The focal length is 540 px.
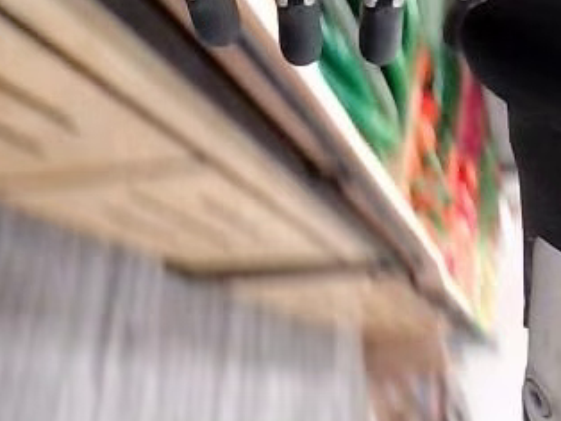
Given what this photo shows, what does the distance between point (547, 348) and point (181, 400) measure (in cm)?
118.5

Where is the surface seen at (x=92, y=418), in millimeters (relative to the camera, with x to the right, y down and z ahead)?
(-317, 357, 995)

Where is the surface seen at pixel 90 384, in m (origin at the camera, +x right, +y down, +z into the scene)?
(-0.321, 0.300, 0.996)

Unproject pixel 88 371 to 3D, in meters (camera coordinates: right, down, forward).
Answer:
(-0.324, 0.277, 0.994)

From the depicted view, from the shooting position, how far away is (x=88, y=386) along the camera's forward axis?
0.992 m

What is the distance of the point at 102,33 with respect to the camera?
398mm

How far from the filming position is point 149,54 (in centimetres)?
41.7

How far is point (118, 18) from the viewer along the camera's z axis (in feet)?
1.248

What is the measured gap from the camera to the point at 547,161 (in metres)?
0.074

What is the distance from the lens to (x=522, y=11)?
0.061 meters

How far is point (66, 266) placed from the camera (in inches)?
38.22

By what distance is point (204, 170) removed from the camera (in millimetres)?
632

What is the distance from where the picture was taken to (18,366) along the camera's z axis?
886 mm

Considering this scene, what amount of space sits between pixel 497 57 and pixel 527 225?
37 mm
